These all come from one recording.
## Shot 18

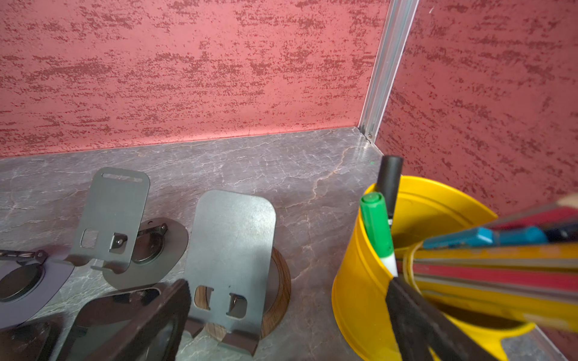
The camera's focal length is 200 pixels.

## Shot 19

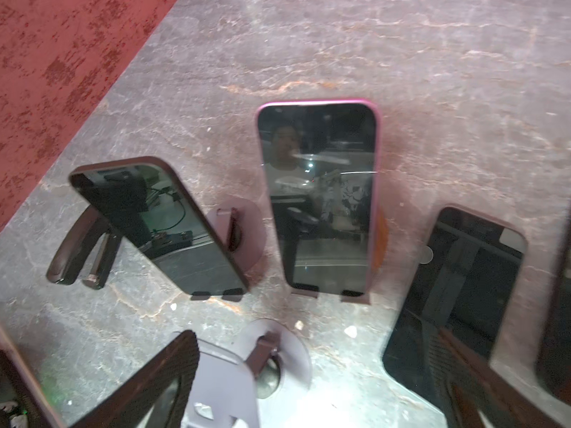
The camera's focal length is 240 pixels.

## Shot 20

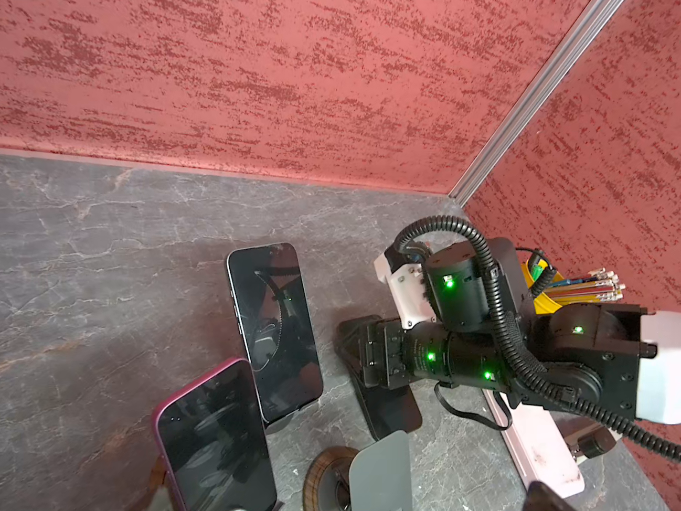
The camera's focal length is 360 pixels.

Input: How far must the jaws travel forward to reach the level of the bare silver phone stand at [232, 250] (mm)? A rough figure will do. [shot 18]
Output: Approximately 55mm.
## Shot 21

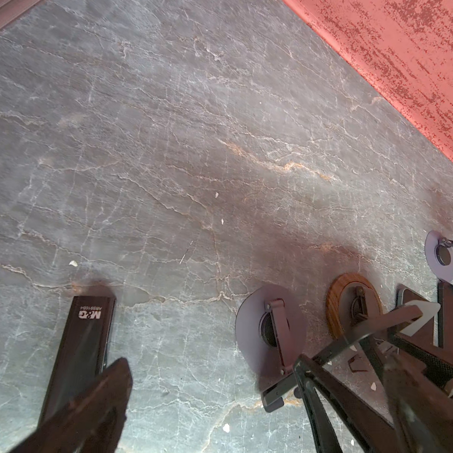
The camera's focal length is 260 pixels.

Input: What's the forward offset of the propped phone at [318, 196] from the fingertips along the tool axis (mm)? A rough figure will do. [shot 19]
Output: Approximately 81mm.
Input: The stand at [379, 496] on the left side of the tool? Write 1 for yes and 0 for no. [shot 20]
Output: 0
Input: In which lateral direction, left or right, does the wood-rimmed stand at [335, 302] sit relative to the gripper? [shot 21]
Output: Right.
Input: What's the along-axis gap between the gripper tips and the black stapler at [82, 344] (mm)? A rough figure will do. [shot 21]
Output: Approximately 59mm.
